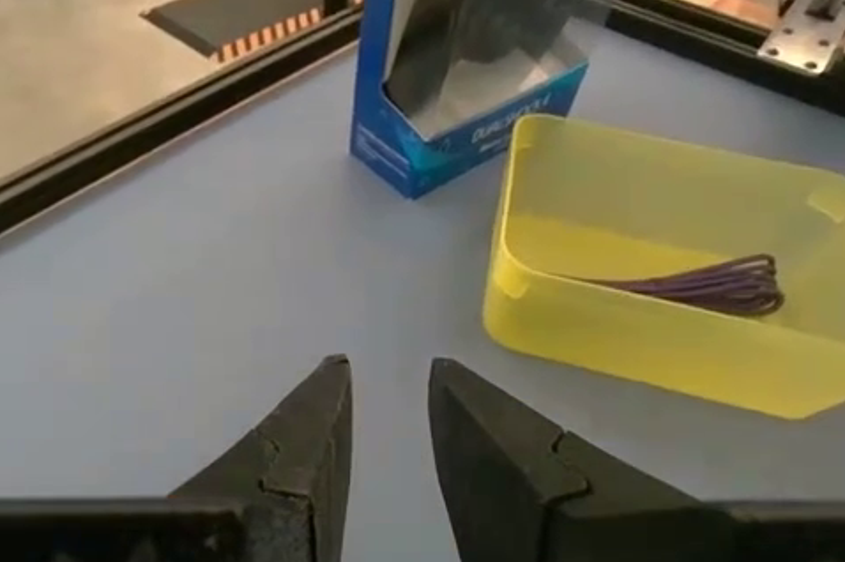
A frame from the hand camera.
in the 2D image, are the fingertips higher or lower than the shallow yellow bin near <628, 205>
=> lower
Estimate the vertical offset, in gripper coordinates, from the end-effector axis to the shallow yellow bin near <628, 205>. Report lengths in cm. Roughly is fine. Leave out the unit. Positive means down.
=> 3
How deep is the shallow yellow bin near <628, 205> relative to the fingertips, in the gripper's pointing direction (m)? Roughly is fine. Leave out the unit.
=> 0.28
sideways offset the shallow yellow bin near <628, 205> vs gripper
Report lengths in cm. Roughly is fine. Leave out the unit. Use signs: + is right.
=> 18
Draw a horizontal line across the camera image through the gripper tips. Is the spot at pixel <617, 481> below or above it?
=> below
